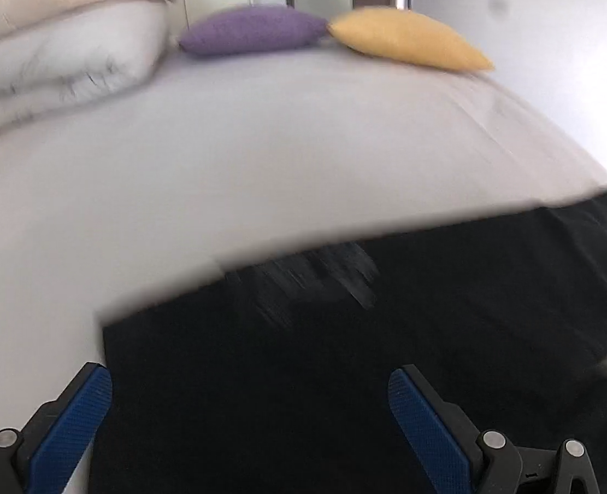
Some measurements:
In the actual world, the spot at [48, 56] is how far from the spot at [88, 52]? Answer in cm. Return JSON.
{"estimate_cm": 10.4}
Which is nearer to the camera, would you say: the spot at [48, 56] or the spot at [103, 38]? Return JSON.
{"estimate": "spot at [48, 56]"}
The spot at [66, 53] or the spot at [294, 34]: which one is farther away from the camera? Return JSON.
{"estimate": "spot at [294, 34]"}
